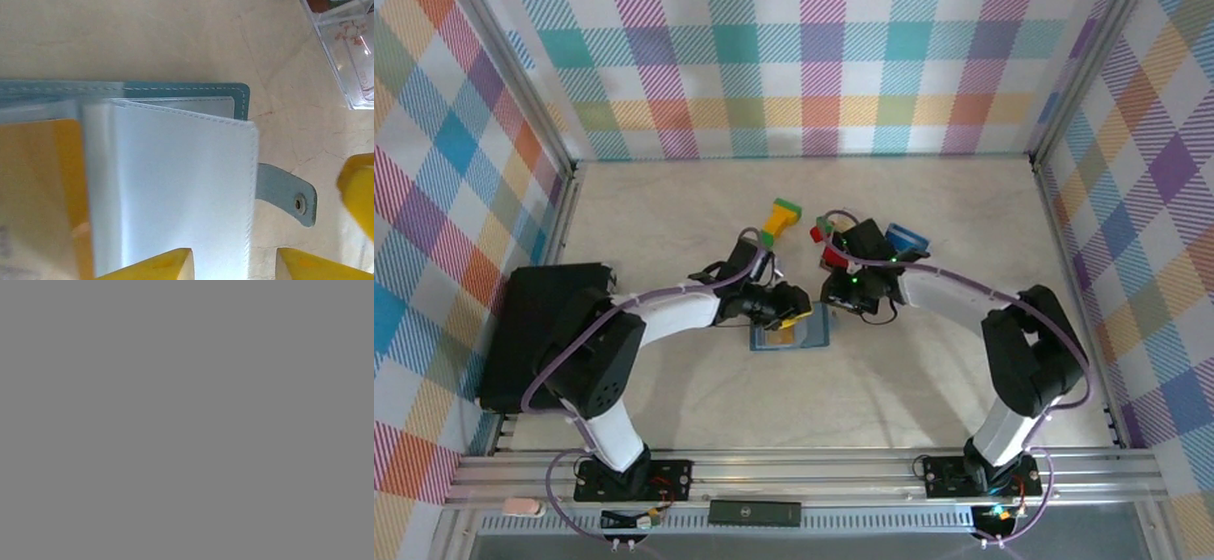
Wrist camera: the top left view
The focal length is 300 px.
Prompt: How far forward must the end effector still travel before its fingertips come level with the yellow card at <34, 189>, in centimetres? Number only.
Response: 0.9

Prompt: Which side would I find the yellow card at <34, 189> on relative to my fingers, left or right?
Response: left

